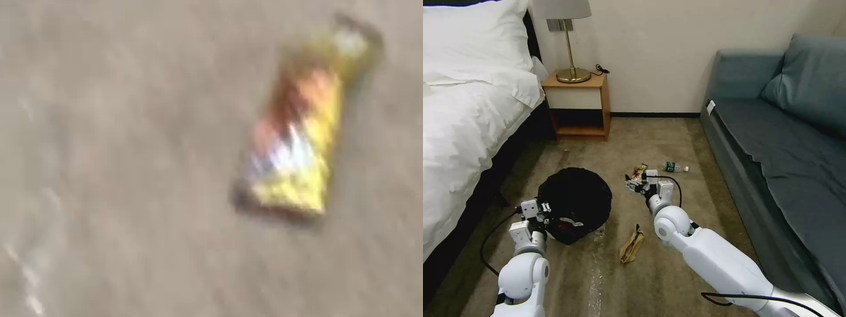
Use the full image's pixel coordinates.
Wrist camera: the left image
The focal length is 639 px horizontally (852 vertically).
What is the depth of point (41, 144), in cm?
59.8
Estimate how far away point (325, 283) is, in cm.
47.6
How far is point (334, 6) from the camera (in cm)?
64.1
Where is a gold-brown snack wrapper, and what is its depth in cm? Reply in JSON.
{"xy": [306, 119], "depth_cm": 54.0}
